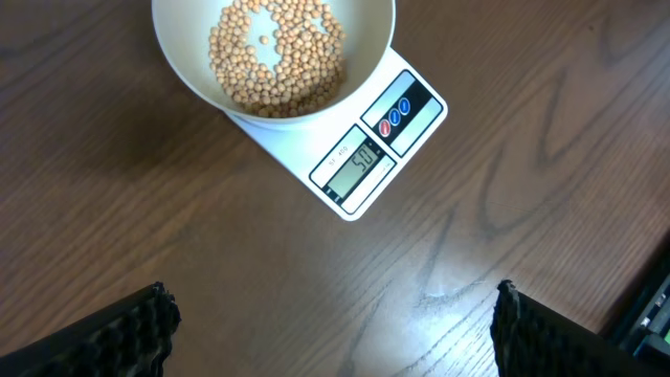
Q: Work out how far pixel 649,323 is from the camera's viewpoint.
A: 340 mm.
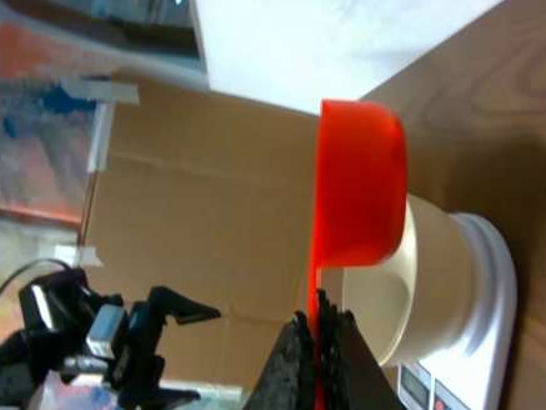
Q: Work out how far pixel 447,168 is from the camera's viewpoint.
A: 473 mm.
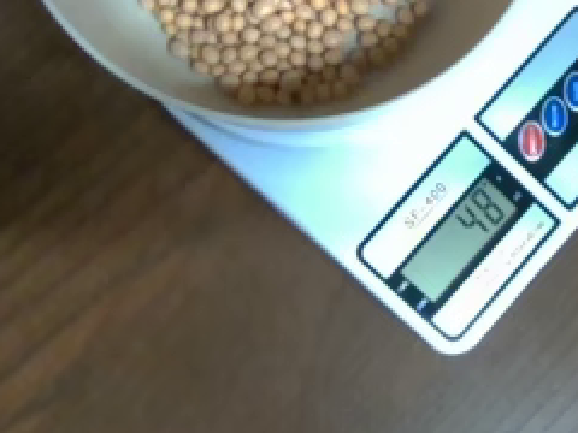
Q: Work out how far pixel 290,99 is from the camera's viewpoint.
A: 295 mm.
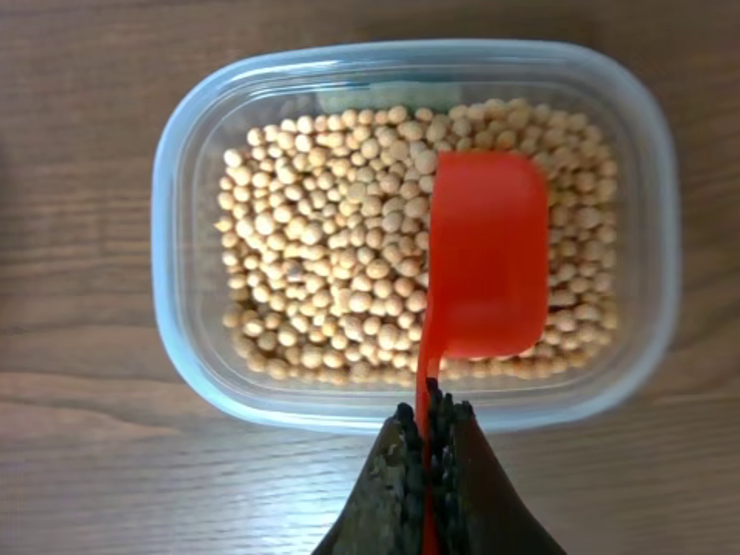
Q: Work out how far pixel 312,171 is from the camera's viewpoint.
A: 175 mm.
